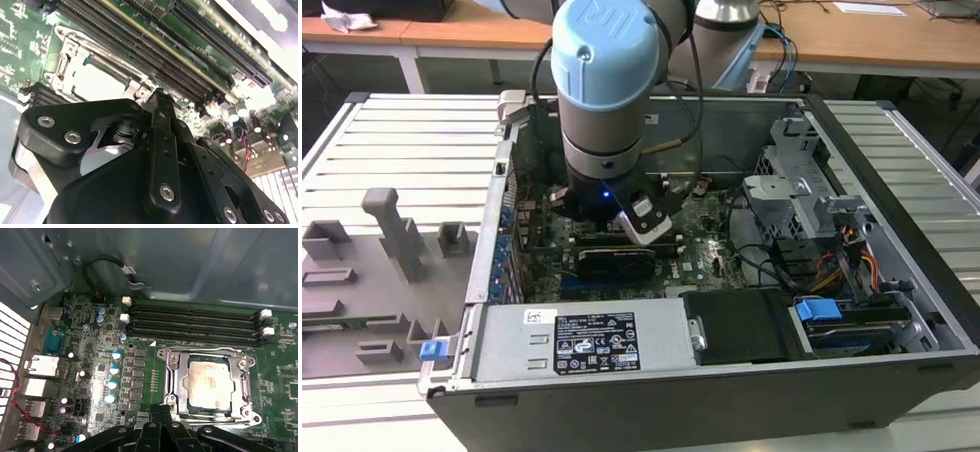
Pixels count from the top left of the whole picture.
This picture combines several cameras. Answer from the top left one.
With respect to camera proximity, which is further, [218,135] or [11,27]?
[218,135]

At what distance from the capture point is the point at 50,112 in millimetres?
75

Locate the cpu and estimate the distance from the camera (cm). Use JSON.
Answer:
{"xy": [98, 84], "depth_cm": 16.6}

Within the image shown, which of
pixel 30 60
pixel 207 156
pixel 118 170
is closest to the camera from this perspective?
pixel 118 170

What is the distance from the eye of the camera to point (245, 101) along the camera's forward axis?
15.8cm

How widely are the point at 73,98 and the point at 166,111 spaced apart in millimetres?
106

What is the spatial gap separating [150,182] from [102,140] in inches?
1.94

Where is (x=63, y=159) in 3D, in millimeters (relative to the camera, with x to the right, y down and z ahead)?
(-31, 18, 67)

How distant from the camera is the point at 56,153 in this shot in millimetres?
66

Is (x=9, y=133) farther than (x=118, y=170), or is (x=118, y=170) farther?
(x=9, y=133)

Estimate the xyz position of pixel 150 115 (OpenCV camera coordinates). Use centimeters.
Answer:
(0.2, 0.3, 12.2)

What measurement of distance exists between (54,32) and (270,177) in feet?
0.727

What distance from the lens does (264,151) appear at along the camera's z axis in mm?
176

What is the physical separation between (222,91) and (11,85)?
21.7cm

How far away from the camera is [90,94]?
177mm

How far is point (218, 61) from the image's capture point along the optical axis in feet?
0.452

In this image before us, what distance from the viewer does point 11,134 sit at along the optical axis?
0.195m

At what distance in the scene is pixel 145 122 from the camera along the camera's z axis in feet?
0.387
